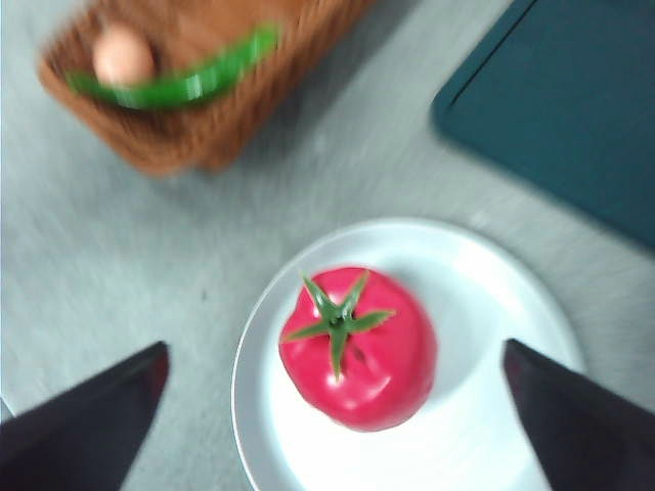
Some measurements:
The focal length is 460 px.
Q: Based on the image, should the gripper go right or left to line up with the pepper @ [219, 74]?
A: Left.
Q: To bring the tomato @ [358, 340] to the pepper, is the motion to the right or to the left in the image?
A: Left.
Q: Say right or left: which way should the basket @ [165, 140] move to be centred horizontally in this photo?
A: Right.
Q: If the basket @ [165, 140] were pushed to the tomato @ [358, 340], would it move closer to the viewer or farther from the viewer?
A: Closer.
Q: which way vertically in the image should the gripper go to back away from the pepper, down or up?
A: Down.
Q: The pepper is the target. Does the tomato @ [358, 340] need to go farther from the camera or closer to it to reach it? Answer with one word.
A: Farther.
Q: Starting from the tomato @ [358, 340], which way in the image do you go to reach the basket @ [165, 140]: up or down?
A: Up.
